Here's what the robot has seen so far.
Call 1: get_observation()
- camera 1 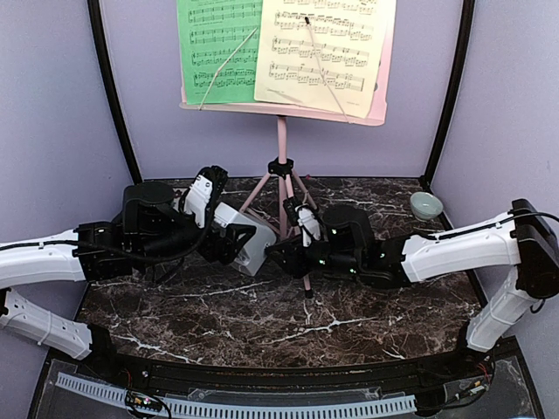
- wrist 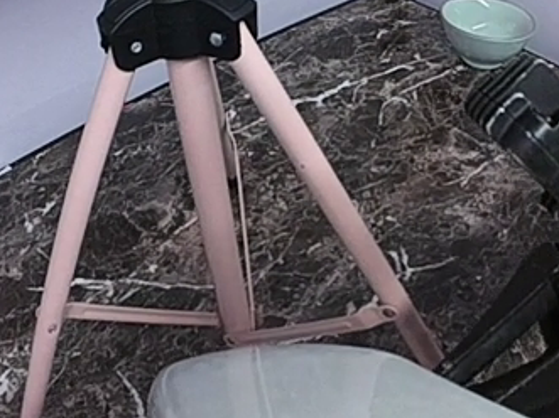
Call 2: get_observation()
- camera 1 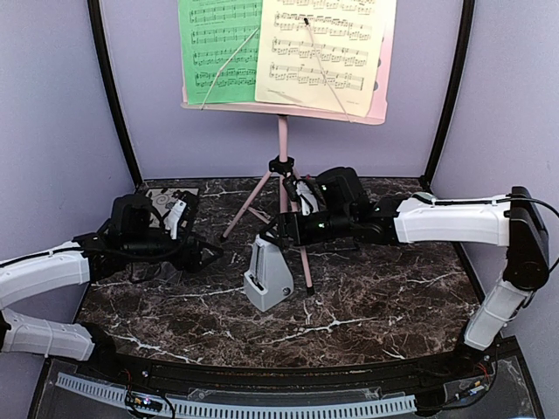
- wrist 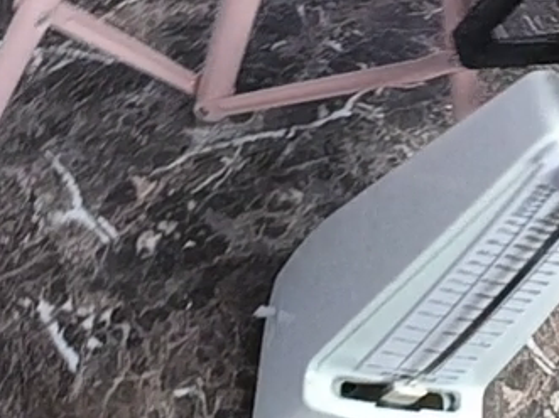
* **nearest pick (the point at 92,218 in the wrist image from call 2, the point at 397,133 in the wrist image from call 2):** point at 92,218 in the wrist image from call 2
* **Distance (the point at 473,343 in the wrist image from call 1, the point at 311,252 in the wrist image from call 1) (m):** 0.296
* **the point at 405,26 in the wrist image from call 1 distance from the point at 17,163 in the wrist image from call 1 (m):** 0.527
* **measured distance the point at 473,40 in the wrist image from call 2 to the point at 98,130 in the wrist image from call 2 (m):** 0.228
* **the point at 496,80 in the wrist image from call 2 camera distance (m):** 0.467
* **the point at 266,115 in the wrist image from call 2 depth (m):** 0.376
